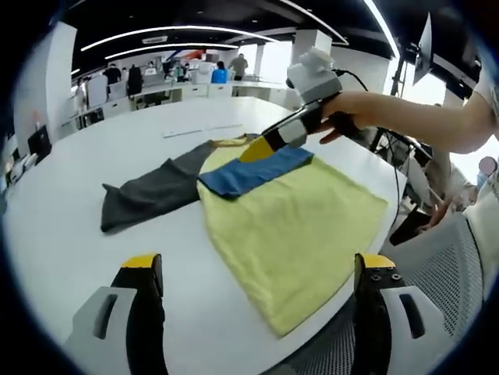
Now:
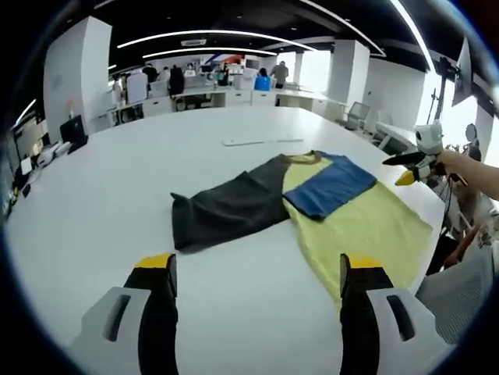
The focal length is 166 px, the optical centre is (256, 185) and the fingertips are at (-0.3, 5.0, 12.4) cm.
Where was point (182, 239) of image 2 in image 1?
[106, 223]
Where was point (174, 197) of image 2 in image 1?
[105, 188]
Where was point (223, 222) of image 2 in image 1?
[137, 205]
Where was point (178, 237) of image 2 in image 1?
[104, 222]
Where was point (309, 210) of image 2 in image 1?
[222, 190]
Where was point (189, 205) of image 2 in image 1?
[113, 193]
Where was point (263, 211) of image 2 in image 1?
[174, 193]
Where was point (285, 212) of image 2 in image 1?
[196, 193]
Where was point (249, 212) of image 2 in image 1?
[162, 196]
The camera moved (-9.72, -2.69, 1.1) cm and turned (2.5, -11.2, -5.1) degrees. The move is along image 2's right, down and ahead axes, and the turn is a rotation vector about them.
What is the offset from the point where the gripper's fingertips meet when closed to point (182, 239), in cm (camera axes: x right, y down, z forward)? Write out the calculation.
Same point in image 1: (106, 223)
Lens distortion: too large to triangulate
Depth by eye ≈ 20.2 cm
Right of the camera ≈ -10.2 cm
Down from the camera ≈ 7.3 cm
From the fingertips = (right, down, depth) − fingertips = (-10.2, 7.3, 20.2) − (-0.3, 5.0, 12.4) = (-9.9, 2.3, 7.8) cm
Would closing now pinch that exact spot? no
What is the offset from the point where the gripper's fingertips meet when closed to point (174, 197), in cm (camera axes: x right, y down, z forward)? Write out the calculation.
Same point in image 1: (105, 188)
Lens distortion: too large to triangulate
Depth by eye ≈ 24.4 cm
Right of the camera ≈ -13.3 cm
Down from the camera ≈ 1.9 cm
From the fingertips = (right, down, depth) − fingertips = (-13.3, 1.9, 24.4) − (-0.3, 5.0, 12.4) = (-13.0, -3.1, 12.0) cm
Would closing now pinch that exact spot? no
